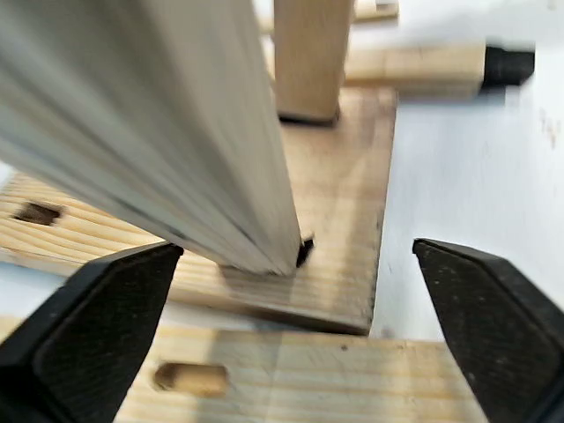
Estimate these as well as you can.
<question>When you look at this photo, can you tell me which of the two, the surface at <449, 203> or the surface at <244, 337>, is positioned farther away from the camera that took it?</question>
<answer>The surface at <449, 203>.</answer>
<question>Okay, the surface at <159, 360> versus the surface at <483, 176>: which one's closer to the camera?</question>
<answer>The surface at <159, 360>.</answer>
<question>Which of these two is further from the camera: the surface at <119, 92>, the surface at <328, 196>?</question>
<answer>The surface at <328, 196>.</answer>
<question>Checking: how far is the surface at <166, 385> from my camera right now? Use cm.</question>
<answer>About 10.7 centimeters.</answer>
